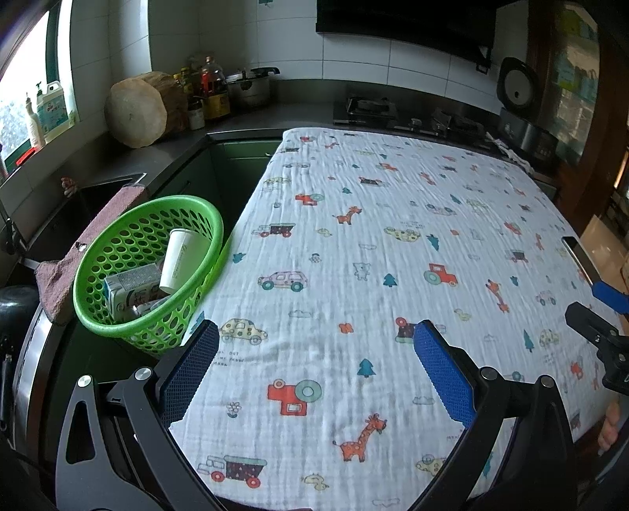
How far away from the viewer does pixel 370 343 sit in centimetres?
21.6

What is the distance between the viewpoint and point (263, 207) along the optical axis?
36.4 centimetres

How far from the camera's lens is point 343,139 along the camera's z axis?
0.586 m

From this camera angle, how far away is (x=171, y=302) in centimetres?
22.2

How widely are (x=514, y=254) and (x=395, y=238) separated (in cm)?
21.7

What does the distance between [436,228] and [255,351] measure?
29.7cm

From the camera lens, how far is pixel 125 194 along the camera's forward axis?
435 millimetres

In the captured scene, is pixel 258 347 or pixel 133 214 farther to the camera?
pixel 133 214

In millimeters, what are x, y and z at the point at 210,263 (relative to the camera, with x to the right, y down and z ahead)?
(-125, 11, 266)

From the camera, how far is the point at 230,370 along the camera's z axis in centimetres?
19.2

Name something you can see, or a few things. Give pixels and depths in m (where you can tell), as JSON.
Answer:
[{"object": "wooden chopping block", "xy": [138, 114], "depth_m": 0.591}, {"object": "green perforated basket", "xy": [118, 252], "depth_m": 0.336}, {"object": "small drink carton", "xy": [132, 291], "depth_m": 0.287}, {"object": "white paper cup", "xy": [179, 260], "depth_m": 0.285}, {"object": "pink rag", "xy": [77, 254]}, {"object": "printed cloth", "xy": [393, 244], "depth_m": 0.309}]

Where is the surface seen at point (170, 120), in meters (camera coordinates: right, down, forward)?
(-0.506, -0.459, 0.633)

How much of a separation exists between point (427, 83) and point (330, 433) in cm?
140.2

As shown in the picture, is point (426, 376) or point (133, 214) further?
point (133, 214)

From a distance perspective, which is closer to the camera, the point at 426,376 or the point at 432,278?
the point at 426,376

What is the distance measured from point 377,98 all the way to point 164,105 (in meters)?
0.864

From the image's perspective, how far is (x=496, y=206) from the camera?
15.39 inches

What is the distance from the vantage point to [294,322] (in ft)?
0.758
